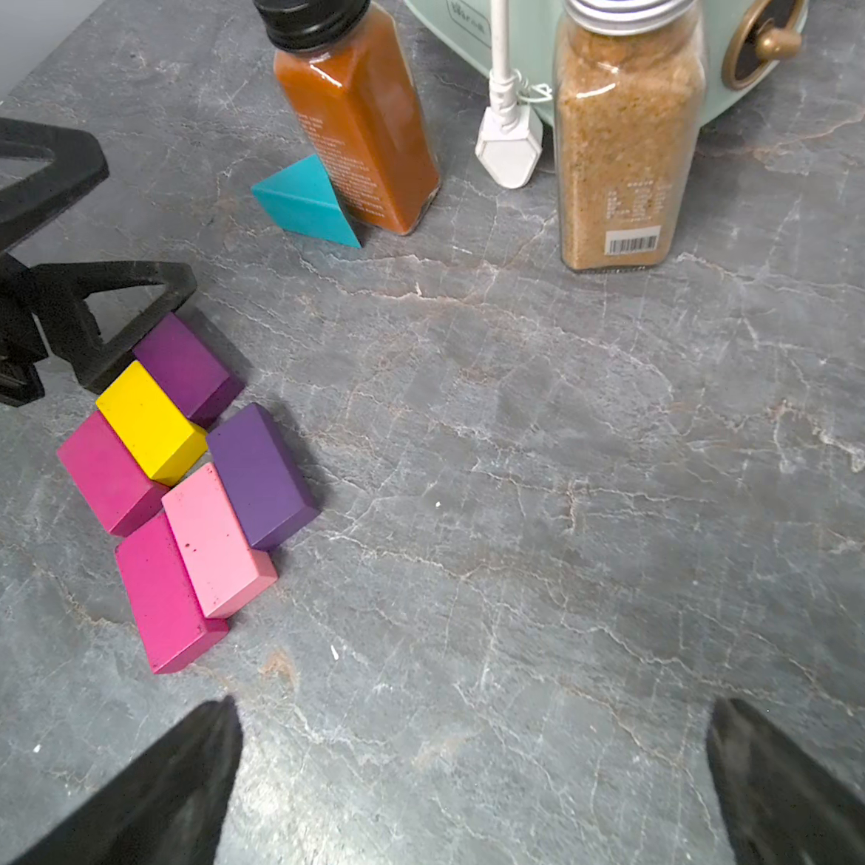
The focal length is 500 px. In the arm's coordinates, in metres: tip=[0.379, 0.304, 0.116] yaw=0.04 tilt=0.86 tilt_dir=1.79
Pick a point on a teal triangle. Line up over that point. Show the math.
Teal triangle: at (293, 195)
Going straight down, the gripper lands at: (531, 689)
Gap right in the picture ≈ -0.111 m
Gap up in the picture ≈ 0.215 m
Picture right, in the arm's axes = (cos(yaw), sin(yaw)) = (cos(0.04), sin(0.04)) = (0.999, 0.040)
Picture up, in the arm's axes = (-sin(yaw), cos(yaw)) = (-0.040, 0.999)
Move = gap right × picture right + gap up × picture up = -0.111 × (0.999, 0.040) + 0.215 × (-0.040, 0.999) = (-0.119, 0.210) m
New position = tip + move = (0.379, 0.304) + (-0.119, 0.210) = (0.260, 0.514) m
Distance to move = √((-0.119)² + 0.210²) = 0.241 m
Lined up to begin with (within 0.02 m)? 0.241 ≥ 0.02, so no
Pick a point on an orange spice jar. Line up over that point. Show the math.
Orange spice jar: at (343, 75)
Going straight down, the gripper lands at: (531, 689)
Gap right in the picture ≈ -0.057 m
Gap up in the picture ≈ 0.205 m
Picture right, in the arm's axes = (cos(yaw), sin(yaw)) = (cos(0.04), sin(0.04)) = (0.999, 0.040)
Picture up, in the arm's axes = (-sin(yaw), cos(yaw)) = (-0.040, 0.999)
Move = gap right × picture right + gap up × picture up = -0.057 × (0.999, 0.040) + 0.205 × (-0.040, 0.999) = (-0.065, 0.203) m
New position = tip + move = (0.379, 0.304) + (-0.065, 0.203) = (0.314, 0.507) m
Distance to move = √((-0.065)² + 0.203²) = 0.213 m
Lined up to begin with (within 0.02 m)? 0.213 ≥ 0.02, so no
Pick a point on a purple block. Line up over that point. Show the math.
Purple block: at (274, 506)
Going straight down, the gripper lands at: (531, 689)
Gap right in the picture ≈ -0.109 m
Gap up in the picture ≈ 0.067 m
Picture right, in the arm's axes = (cos(yaw), sin(yaw)) = (cos(0.04), sin(0.04)) = (0.999, 0.040)
Picture up, in the arm's axes = (-sin(yaw), cos(yaw)) = (-0.040, 0.999)
Move = gap right × picture right + gap up × picture up = -0.109 × (0.999, 0.040) + 0.067 × (-0.040, 0.999) = (-0.112, 0.063) m
New position = tip + move = (0.379, 0.304) + (-0.112, 0.063) = (0.267, 0.367) m
Distance to move = √((-0.112)² + 0.063²) = 0.129 m
Lined up to begin with (within 0.02 m)? 0.129 ≥ 0.02, so no
